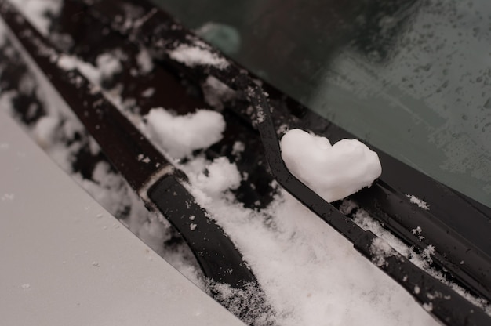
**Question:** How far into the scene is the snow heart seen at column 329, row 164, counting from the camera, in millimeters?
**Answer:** 500

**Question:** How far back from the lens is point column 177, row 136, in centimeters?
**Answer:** 58.6

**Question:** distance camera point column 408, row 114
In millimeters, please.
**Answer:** 557

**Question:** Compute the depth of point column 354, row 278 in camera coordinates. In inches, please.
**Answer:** 19.5

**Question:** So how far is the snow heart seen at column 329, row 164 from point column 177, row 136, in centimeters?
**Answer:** 14.7

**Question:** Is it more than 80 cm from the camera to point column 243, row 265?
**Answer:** no

